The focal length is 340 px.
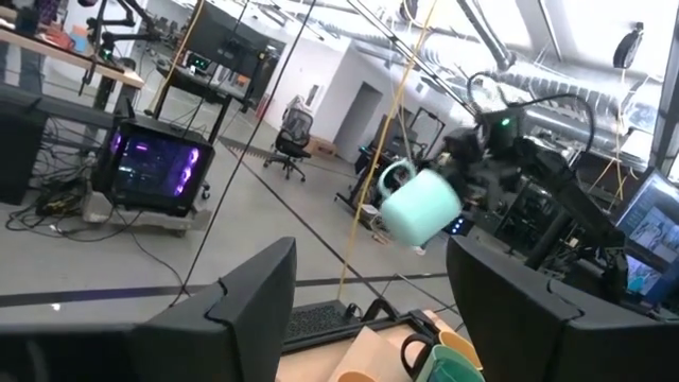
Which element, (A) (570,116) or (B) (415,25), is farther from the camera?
(B) (415,25)

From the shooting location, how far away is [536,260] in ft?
4.172

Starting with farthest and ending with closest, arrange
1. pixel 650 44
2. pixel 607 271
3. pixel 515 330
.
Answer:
pixel 650 44 > pixel 607 271 > pixel 515 330

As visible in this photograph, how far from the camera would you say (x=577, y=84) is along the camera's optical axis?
13.024ft

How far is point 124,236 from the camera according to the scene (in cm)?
213.3

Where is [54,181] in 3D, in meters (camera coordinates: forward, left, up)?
(2.150, 1.824, 0.076)

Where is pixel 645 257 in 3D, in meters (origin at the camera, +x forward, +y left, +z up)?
(1.153, -1.033, -0.215)

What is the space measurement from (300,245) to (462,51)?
3730 mm

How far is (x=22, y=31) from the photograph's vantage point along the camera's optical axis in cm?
182.4

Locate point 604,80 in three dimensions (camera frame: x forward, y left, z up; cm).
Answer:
(379.0, -293.2, 127.4)

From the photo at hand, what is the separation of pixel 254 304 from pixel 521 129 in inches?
24.06

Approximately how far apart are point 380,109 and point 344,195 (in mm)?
1569

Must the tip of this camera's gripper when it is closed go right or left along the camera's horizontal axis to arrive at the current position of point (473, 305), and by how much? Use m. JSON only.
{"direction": "right", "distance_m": 0.024}

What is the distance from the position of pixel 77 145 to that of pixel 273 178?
2851 mm

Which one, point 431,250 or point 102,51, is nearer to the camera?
point 102,51

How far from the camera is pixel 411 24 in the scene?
16.302 feet

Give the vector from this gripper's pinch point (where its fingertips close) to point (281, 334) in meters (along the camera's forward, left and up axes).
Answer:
(-0.020, 0.026, -0.018)

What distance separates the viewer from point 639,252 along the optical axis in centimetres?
112.2

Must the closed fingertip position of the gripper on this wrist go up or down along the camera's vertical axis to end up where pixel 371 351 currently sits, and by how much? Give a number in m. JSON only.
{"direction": "down", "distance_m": 0.286}

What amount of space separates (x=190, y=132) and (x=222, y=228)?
899 mm

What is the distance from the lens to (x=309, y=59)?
5.577 meters

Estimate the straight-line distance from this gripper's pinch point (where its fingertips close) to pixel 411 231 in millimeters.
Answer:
371

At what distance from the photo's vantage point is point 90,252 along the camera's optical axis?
1867 mm

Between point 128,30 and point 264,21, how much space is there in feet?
8.324

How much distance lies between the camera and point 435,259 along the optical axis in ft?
16.888

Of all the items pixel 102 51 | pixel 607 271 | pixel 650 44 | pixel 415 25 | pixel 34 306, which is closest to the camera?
pixel 607 271

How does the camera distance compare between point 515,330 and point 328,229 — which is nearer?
point 515,330
